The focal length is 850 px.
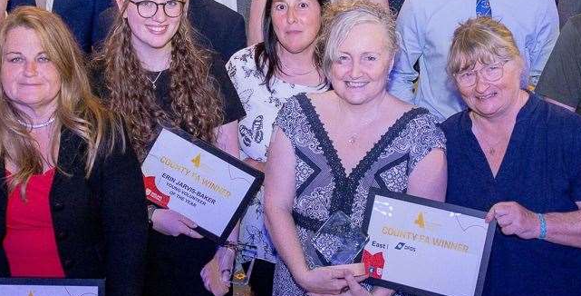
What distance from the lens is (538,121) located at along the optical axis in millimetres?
2276

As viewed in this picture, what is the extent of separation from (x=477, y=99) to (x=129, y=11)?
1.10 meters

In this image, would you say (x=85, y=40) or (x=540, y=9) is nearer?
(x=540, y=9)

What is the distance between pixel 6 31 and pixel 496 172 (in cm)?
138

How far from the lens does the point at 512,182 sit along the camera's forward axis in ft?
7.52

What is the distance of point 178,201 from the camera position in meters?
2.52

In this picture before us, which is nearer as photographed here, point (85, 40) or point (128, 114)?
point (128, 114)

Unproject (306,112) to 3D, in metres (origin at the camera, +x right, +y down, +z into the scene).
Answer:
(0.04, -0.10, 2.44)

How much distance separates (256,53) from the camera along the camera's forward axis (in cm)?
285

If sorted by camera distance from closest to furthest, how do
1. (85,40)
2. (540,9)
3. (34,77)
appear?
(34,77) < (540,9) < (85,40)

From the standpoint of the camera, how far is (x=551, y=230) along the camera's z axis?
7.41 feet

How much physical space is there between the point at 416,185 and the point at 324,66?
41 cm

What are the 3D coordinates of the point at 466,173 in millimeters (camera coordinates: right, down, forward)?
(468, 67, 2332)

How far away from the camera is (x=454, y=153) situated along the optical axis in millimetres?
2354

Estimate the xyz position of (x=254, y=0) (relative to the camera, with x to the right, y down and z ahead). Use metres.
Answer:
(-0.14, -0.59, 3.35)

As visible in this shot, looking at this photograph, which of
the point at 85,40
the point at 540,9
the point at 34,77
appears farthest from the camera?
the point at 85,40

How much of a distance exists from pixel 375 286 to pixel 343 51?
645 millimetres

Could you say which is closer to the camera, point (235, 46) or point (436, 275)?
point (436, 275)

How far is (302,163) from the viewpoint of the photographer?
2.41m

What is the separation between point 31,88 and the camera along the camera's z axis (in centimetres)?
225

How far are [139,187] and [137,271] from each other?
0.24m

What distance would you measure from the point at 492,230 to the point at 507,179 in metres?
0.16

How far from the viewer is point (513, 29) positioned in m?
3.06
